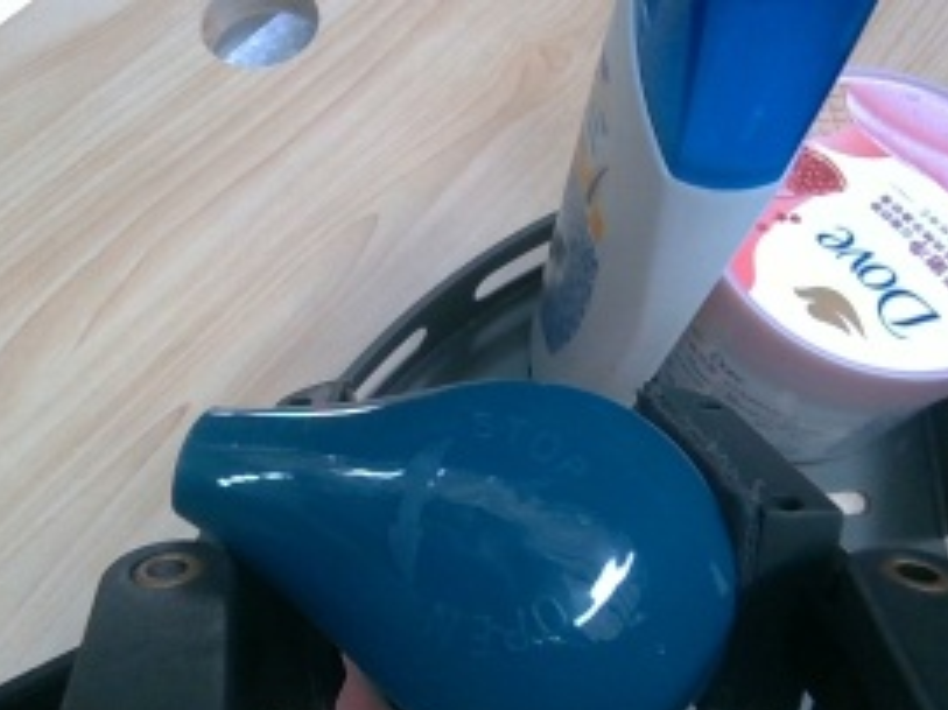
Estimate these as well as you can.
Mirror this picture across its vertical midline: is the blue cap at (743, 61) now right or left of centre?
left

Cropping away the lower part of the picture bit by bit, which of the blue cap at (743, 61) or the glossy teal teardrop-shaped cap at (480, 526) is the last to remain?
the blue cap

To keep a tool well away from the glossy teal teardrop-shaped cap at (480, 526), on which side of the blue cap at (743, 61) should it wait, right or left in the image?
right

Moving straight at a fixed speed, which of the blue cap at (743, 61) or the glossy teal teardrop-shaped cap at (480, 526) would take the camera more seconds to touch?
the blue cap

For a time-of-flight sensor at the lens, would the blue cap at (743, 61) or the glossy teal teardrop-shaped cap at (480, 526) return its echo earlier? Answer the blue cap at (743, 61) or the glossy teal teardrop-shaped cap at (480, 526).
the glossy teal teardrop-shaped cap

